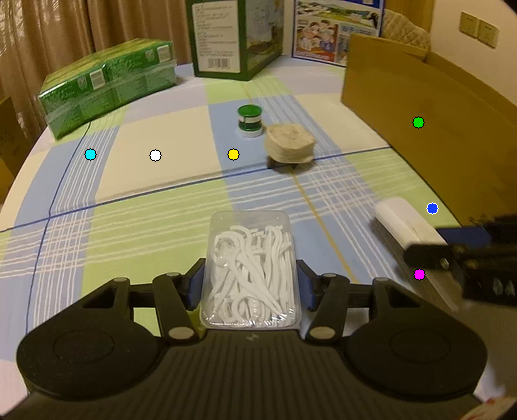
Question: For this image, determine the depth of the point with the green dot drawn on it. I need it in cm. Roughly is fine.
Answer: around 23 centimetres

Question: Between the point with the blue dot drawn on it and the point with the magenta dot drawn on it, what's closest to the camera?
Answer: the point with the magenta dot drawn on it

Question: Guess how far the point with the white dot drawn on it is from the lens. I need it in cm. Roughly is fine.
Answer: around 28 centimetres

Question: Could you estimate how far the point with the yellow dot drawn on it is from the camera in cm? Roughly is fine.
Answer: around 27 centimetres

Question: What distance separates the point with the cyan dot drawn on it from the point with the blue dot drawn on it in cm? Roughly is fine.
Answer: around 45 centimetres

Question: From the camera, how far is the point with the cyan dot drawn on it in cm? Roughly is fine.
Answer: around 29 centimetres

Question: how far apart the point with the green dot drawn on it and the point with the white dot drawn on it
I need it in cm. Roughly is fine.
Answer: around 32 centimetres

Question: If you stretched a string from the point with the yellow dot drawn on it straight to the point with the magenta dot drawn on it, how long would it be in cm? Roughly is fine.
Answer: around 23 centimetres

